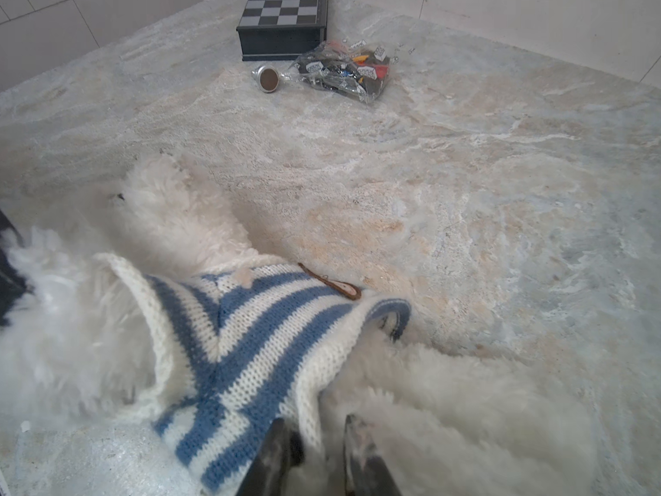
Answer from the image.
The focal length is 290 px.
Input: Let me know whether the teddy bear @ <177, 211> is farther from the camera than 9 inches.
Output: no
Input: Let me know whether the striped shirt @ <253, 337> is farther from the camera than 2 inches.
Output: yes
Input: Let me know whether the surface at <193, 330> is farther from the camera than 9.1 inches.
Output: no
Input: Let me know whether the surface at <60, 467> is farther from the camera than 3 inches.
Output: yes
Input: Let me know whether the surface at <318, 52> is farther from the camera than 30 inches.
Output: no
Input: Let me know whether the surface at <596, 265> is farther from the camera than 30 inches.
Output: no
